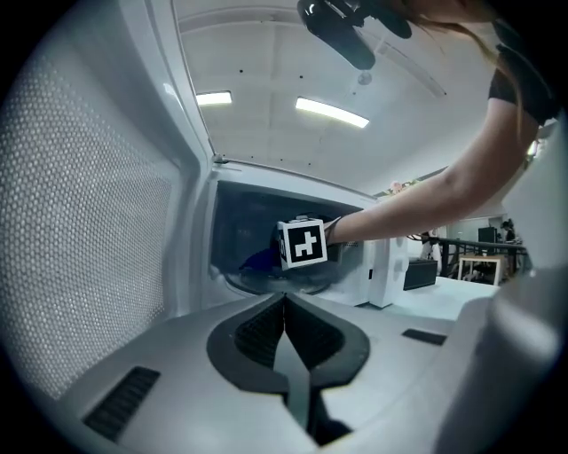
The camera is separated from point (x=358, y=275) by 25.7 cm.
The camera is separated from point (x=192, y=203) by 12.2 cm.
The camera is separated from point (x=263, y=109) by 254.7 cm.
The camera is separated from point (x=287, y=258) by 18.7 cm.
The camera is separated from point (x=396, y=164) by 242.7 cm.
